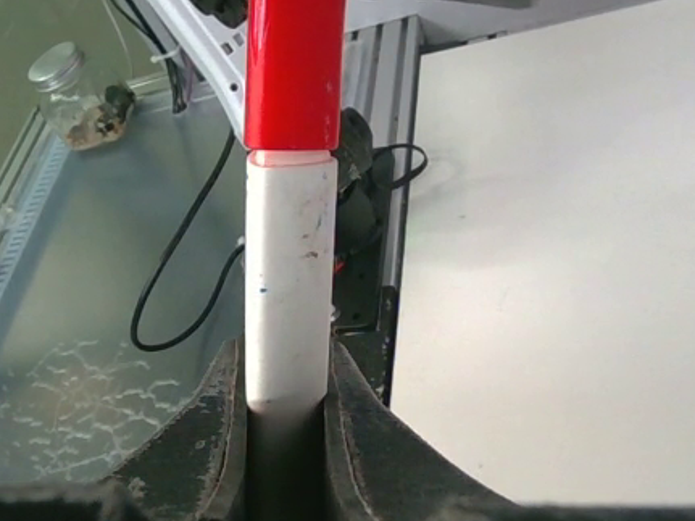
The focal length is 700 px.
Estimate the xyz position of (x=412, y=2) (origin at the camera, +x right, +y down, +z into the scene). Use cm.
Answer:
(7.0, -28.7, 78.5)

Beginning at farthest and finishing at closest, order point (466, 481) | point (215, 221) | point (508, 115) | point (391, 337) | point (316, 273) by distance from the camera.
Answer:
point (215, 221), point (508, 115), point (391, 337), point (316, 273), point (466, 481)

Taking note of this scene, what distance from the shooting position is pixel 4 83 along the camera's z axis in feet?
4.450

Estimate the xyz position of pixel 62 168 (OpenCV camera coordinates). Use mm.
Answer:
(-370, -119, 875)

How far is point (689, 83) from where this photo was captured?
602 millimetres

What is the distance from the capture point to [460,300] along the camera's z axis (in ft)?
1.799

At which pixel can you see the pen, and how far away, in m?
(284,275), 0.097 m

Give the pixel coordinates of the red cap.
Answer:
(297, 23)

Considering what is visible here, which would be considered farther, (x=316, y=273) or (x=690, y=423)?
(x=690, y=423)

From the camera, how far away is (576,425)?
46.0 cm

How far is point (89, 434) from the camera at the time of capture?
590 millimetres

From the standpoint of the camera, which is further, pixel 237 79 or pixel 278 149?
pixel 237 79

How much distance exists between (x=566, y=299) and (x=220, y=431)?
0.462 meters

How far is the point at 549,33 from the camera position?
702 millimetres

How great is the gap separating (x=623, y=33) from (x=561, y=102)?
0.321ft

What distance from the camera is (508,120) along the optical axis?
0.650m

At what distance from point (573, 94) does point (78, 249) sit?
53.6 centimetres

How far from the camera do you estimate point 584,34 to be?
685 mm

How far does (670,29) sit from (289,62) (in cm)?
65.6
